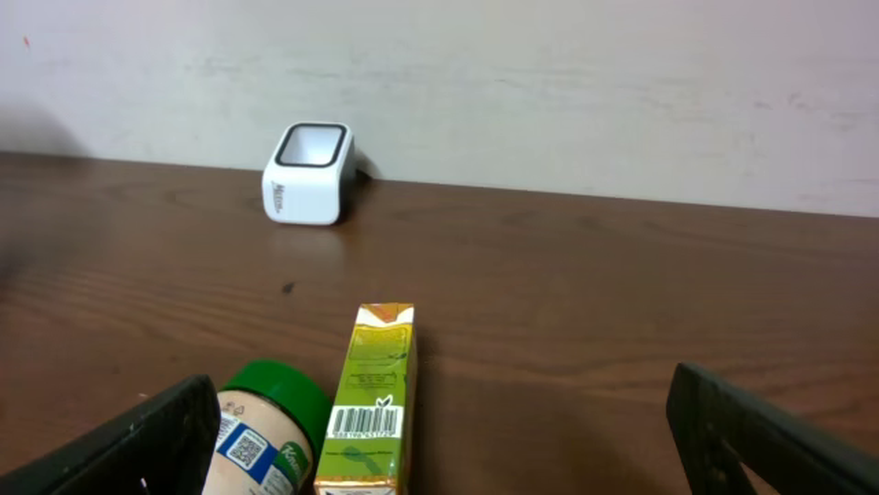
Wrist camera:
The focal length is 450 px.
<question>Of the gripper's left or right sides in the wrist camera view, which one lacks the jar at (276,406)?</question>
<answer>right</answer>
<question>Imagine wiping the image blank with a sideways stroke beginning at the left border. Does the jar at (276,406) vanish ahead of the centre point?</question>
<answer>yes</answer>
